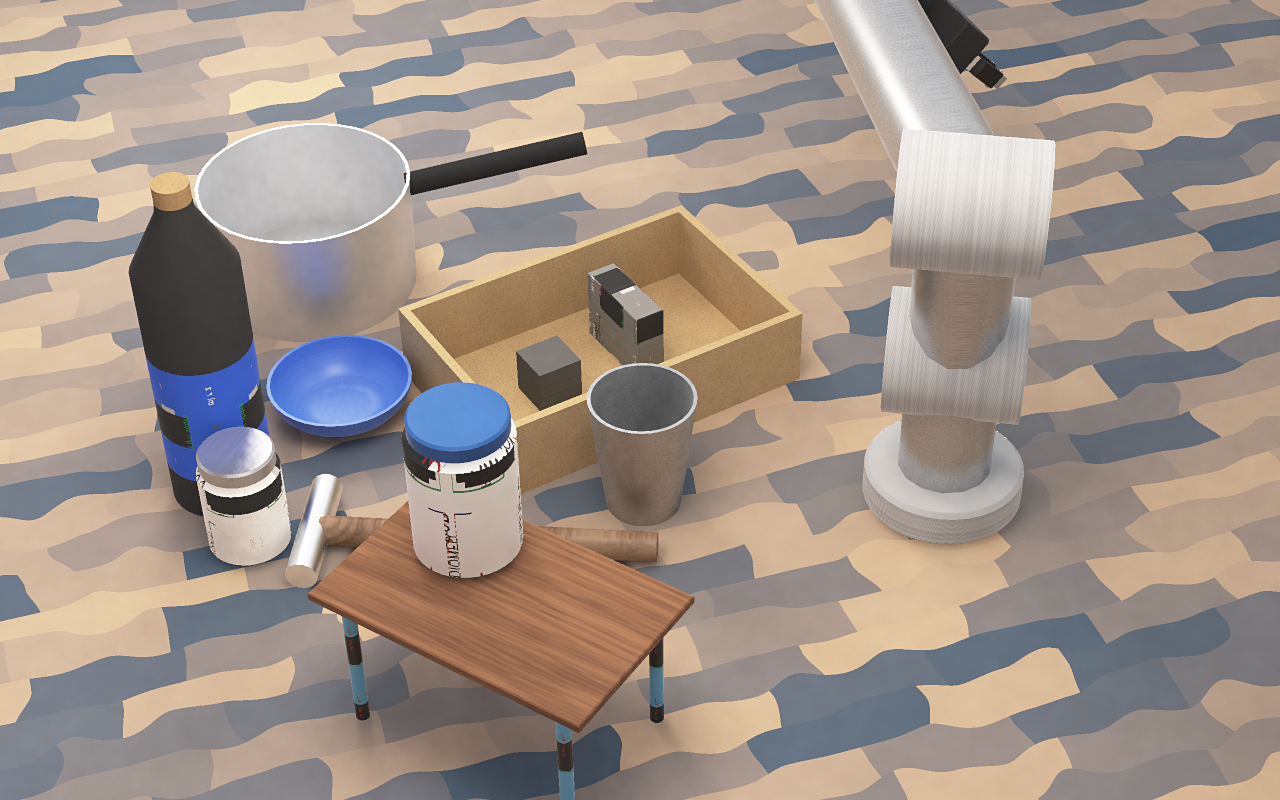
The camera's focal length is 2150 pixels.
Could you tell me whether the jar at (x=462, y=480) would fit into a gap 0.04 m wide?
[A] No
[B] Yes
[A]
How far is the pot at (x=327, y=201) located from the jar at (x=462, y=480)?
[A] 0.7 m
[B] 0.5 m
[A]
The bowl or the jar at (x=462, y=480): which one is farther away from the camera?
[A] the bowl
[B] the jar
[A]
